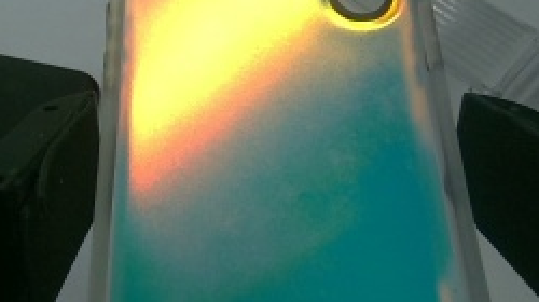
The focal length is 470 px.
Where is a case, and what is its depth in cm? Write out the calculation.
Pixel: (257, 124)
Endpoints: (108, 128), (453, 128)
Size in pixels = 453 - 108 = 345 px
Actual size: about 6.4 cm
Distance from the camera = focal length * actual size / size in pixels = 470 * 6.4 / 345 = 8.7 cm
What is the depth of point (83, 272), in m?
0.171
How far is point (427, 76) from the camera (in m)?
0.089
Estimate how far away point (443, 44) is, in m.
0.298
